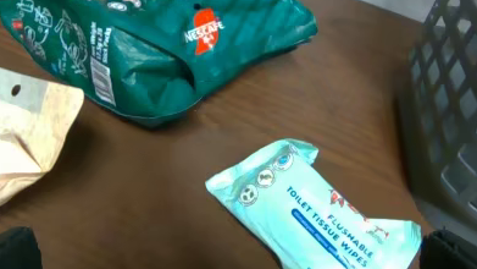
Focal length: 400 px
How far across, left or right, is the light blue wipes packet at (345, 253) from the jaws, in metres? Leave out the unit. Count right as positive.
+0.066
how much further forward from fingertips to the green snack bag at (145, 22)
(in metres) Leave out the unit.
0.204
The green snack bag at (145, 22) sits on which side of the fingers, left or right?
left
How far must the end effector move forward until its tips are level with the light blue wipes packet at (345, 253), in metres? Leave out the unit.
0.092
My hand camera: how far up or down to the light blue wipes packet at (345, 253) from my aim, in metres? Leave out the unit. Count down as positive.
+0.096
